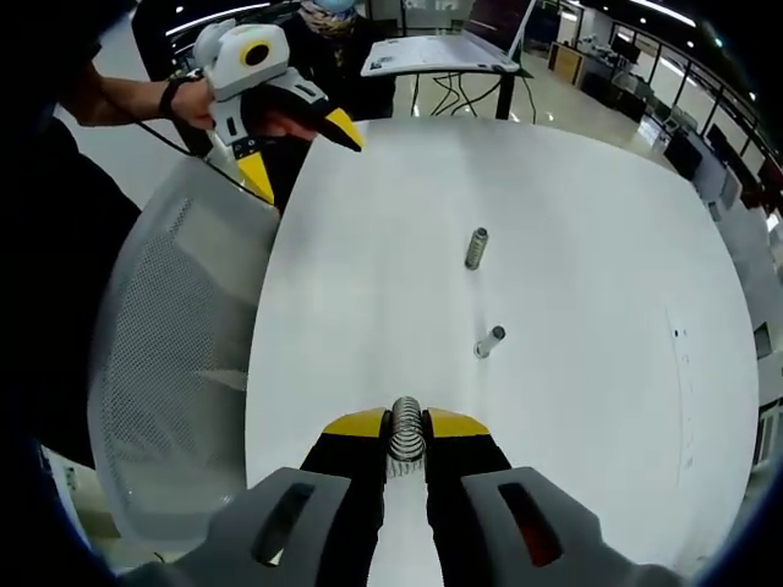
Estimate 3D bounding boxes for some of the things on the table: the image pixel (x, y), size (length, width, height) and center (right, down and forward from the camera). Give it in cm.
silver metal cylinder: [482, 349], [1.3, 1.2, 5.9], [8.3, 4.4, 21.1] cm
silver metal cylinder: [476, 248], [1.5, 1.5, 5.8], [8.5, -4.3, 25.3] cm

